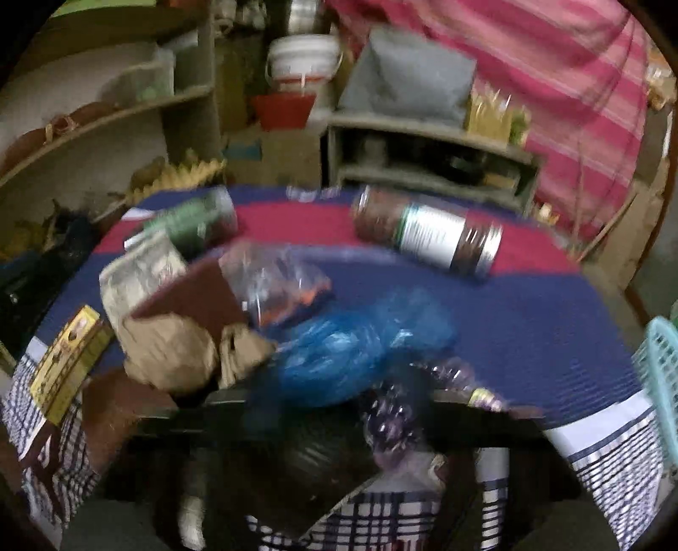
what depth is the spot at (131, 380) at I'd say 3.8 inches.
Of the shiny purple wrapper located at (398, 411) and the spot at (290, 65), which sits deeper in the scene? It would be the spot at (290, 65).
Next: the blue bag located at (352, 352) or the spot at (470, 144), which is closer to the camera? The blue bag located at (352, 352).
Between the spot at (368, 262) and the spot at (455, 132), which is nearer the lens? Looks like the spot at (368, 262).
